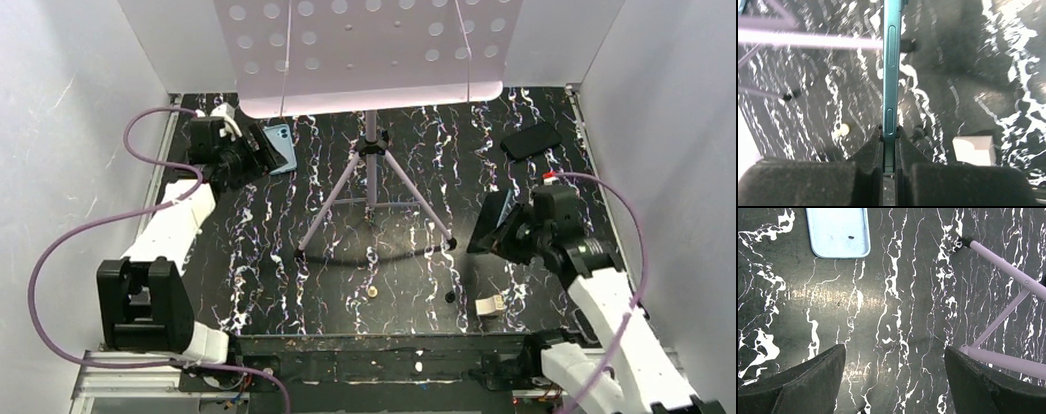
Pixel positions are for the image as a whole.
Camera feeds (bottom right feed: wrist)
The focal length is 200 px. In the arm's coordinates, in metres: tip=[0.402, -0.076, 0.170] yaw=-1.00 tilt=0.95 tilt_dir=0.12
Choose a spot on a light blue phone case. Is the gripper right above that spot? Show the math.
Light blue phone case: at (837, 230)
Going straight down, the gripper lands at: (839, 334)
Offset right in the image ≈ -0.006 m
Offset up in the image ≈ 0.136 m
Image right, in the arm's axes = (cos(yaw), sin(yaw)) = (cos(-1.00), sin(-1.00)) = (0.540, -0.841)
Image up, in the arm's axes = (-sin(yaw), cos(yaw)) = (0.841, 0.540)
Move = offset right * image right + offset up * image up = -0.006 * (0.540, -0.841) + 0.136 * (0.841, 0.540) = (0.111, 0.078) m
New position = tip + move = (0.402, -0.076) + (0.111, 0.078) = (0.513, 0.002) m
Distance to move = sqrt(0.111^2 + 0.078^2) = 0.136 m
Lined up (within 0.02 m)? 0.136 >= 0.02, so no
